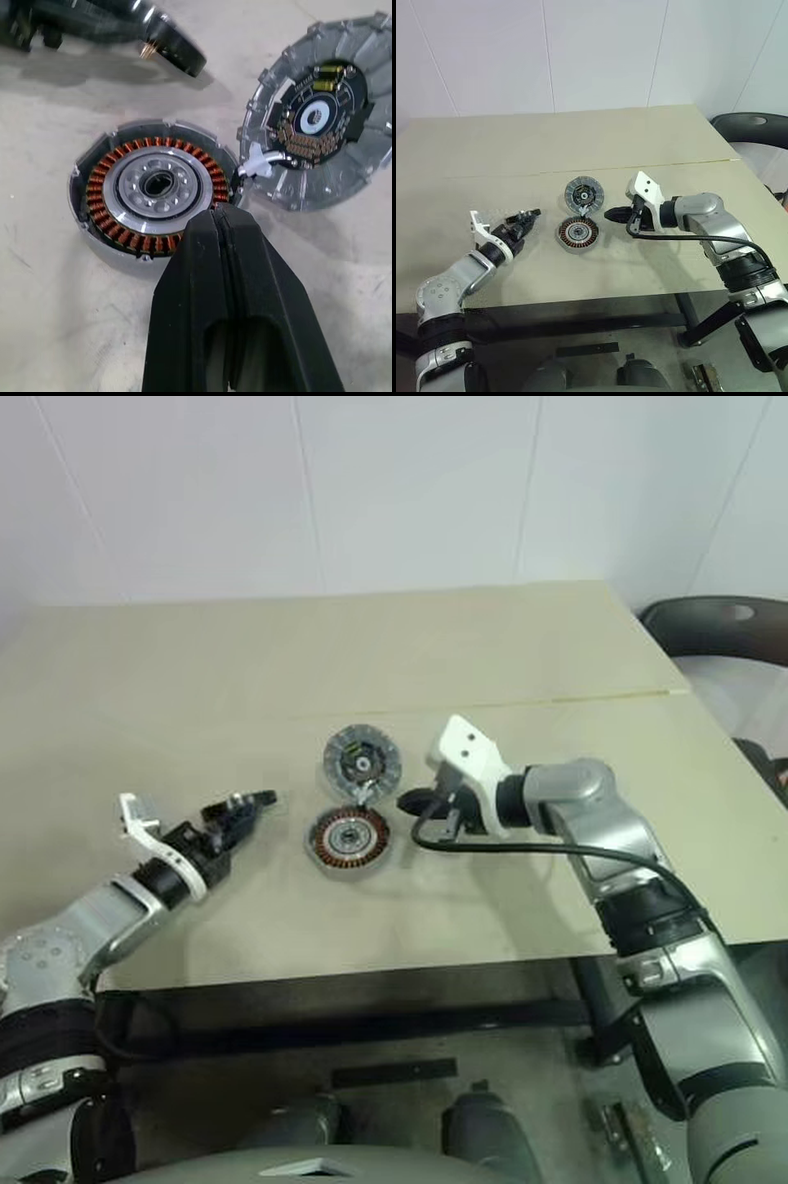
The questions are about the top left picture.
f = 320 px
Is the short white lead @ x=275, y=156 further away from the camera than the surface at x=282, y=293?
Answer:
yes
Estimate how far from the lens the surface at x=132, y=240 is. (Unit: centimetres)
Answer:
about 14.1 cm
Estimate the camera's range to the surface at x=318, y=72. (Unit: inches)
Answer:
about 5.5 in
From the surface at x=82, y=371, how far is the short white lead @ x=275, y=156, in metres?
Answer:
about 0.121 m
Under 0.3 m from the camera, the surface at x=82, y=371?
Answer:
yes
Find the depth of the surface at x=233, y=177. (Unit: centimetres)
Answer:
about 16.5 cm
